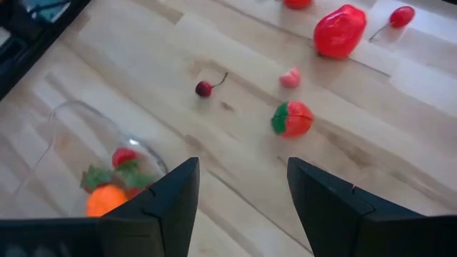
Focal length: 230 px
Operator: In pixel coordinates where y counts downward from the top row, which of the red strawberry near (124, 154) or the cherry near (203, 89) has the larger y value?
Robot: The red strawberry
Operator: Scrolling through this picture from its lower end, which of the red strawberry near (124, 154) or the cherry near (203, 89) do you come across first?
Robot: The red strawberry
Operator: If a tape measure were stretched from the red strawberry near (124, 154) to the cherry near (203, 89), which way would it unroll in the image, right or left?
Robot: Right
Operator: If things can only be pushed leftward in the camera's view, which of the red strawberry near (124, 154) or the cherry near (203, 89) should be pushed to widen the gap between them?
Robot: The red strawberry
